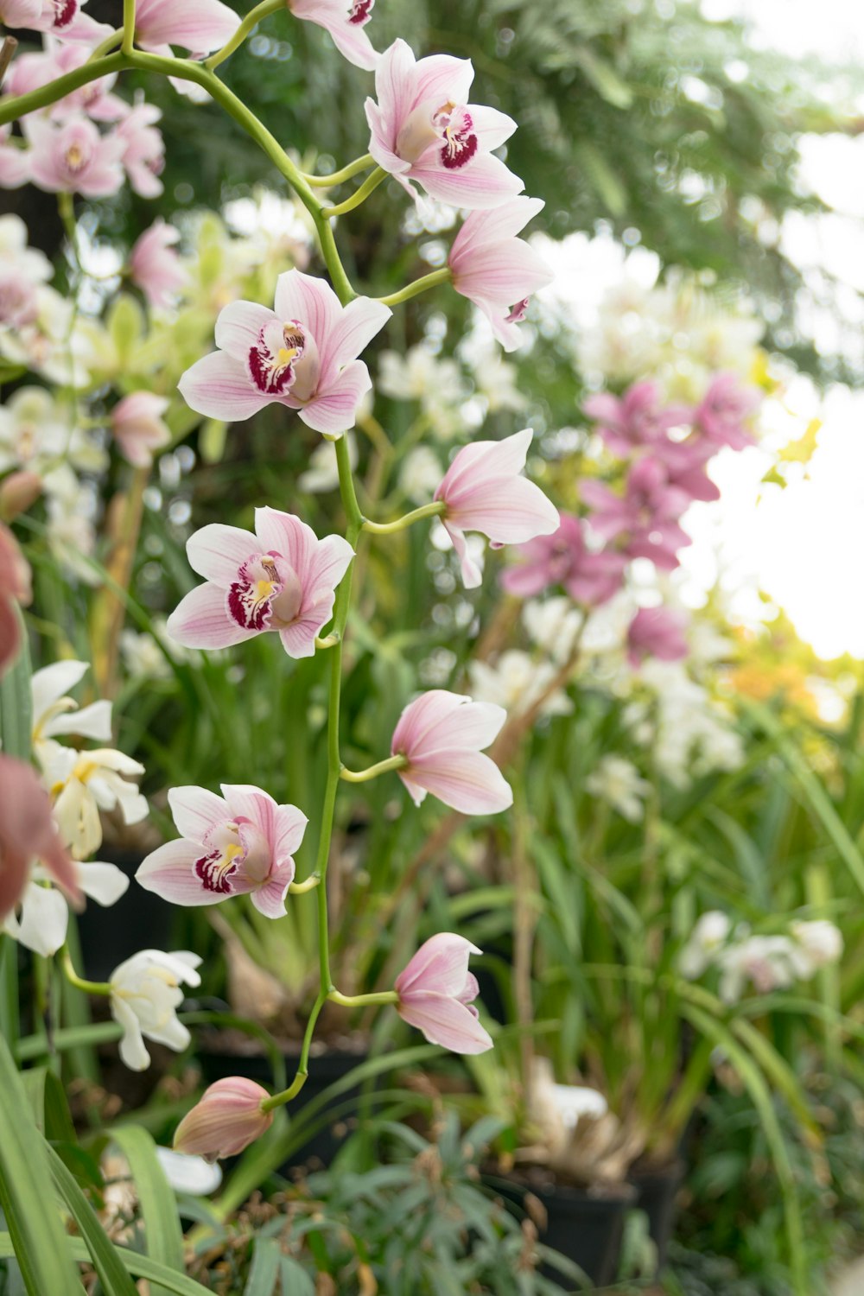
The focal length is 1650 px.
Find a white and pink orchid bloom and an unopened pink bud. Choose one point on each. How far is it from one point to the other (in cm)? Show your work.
White and pink orchid bloom: at (289, 355), depth ≈ 64.0 cm
Unopened pink bud: at (225, 1120), depth ≈ 66.7 cm
Offset in the image plane ≈ 30.6 cm
Depth offset = 66.7 - 64.0 = 2.7 cm
Straight-line distance = √(offset in the image plane² + depth offset²) = √(30.6² + 2.7²) = 30.7 cm
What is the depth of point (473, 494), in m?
0.704
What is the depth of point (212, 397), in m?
0.649
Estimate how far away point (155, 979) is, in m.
0.814
